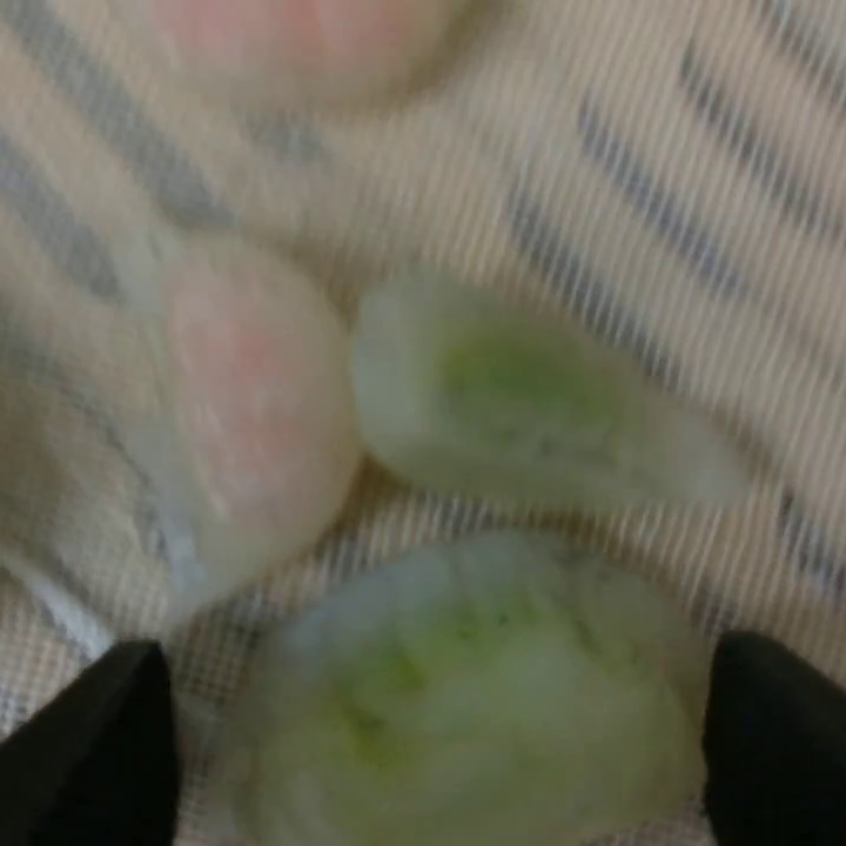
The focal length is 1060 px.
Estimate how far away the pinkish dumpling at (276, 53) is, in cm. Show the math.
True span ~ 3.0 cm
Edges: (167, 53), (437, 53)
Apparent span = 437 - 167 = 270 px
Depth = focal length * true span / apparent span = 1060 * 3.0 / 270 = 11.8 cm
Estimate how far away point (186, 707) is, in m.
0.116
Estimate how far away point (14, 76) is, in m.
0.120
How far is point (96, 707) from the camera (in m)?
0.099
